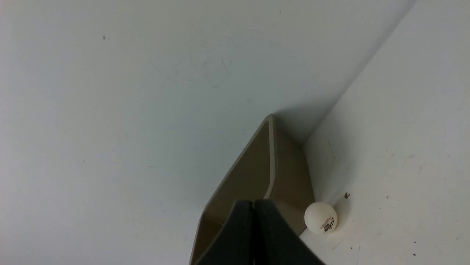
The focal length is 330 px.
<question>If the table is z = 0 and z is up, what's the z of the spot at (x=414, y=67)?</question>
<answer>0.0 inches</answer>
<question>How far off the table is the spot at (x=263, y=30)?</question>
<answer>6.9 inches</answer>
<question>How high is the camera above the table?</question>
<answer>9.6 inches</answer>
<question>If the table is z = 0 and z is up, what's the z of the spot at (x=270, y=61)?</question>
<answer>5.4 inches</answer>
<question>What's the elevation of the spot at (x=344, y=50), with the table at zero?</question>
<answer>1.7 inches</answer>
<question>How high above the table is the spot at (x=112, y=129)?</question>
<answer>13.1 inches</answer>
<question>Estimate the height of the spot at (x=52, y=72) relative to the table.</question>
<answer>18.2 inches</answer>
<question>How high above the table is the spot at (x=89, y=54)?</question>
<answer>16.3 inches</answer>
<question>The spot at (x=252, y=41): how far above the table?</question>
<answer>7.2 inches</answer>
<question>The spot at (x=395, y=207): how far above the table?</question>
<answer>0.0 inches</answer>
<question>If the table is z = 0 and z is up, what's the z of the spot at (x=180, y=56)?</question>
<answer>10.9 inches</answer>
